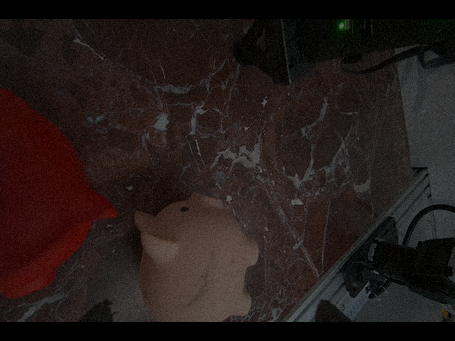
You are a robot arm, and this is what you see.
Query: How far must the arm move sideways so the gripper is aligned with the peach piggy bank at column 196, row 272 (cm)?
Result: left 1.3cm
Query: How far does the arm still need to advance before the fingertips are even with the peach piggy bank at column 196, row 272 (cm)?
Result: roughly 5.9cm
